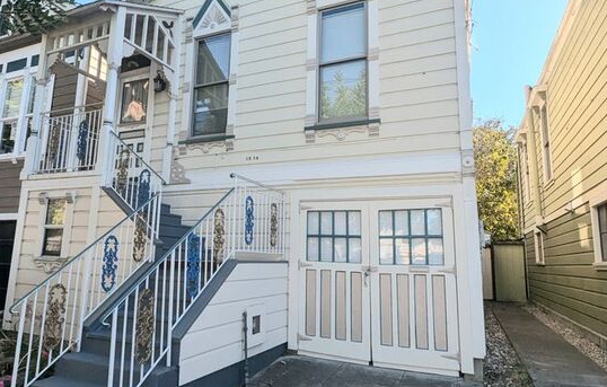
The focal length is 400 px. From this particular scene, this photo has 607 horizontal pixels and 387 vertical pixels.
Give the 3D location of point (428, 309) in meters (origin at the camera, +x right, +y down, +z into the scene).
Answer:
(1.36, 1.27, 4.48)

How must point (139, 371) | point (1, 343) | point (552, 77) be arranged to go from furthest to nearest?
point (552, 77) → point (1, 343) → point (139, 371)

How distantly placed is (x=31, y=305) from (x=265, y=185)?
12.4 feet

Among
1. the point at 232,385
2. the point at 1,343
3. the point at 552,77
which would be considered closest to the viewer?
the point at 232,385

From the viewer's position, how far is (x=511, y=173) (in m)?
18.3

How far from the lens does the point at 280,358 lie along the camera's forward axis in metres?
4.82

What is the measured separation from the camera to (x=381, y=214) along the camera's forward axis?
493cm

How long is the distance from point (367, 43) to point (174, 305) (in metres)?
4.02

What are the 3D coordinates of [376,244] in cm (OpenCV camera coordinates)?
(86, 61, 485)

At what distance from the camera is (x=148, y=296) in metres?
3.21

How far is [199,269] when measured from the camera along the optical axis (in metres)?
3.64

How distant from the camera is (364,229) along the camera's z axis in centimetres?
491

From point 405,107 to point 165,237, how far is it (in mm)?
3464

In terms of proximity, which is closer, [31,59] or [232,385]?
[232,385]

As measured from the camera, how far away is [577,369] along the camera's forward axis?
4720 mm

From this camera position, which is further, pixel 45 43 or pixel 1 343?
pixel 45 43

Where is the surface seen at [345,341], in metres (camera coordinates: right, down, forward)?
(0.49, 1.73, 4.74)

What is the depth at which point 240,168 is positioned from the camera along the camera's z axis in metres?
5.72

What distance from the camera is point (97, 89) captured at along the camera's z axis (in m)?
7.74

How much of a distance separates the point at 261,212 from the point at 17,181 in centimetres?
543

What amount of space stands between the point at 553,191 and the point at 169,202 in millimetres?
8418

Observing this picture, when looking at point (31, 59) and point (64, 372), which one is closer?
point (64, 372)

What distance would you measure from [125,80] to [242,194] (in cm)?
335
